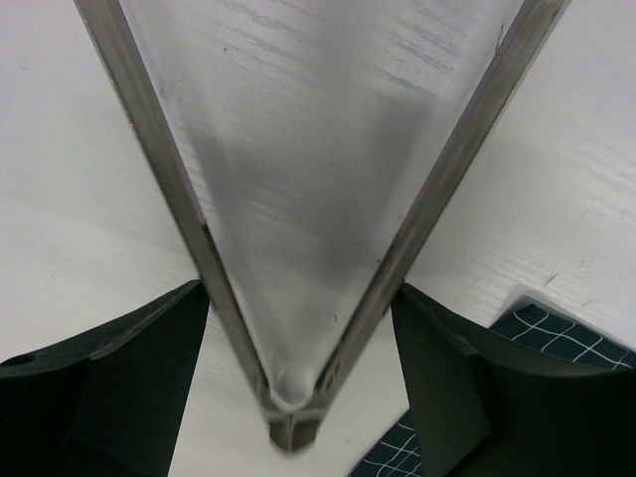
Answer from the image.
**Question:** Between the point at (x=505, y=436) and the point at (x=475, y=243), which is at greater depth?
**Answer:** the point at (x=475, y=243)

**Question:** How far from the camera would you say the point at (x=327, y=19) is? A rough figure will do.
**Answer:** approximately 118 mm

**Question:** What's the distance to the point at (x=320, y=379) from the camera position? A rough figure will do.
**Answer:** approximately 189 mm

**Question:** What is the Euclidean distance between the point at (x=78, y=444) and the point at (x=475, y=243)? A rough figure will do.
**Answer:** approximately 138 mm

